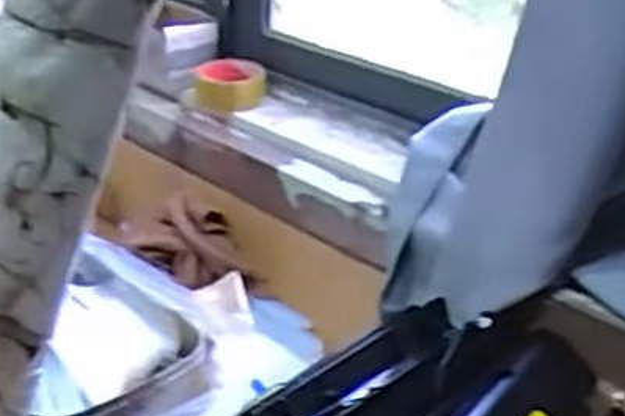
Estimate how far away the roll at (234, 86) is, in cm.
111.7
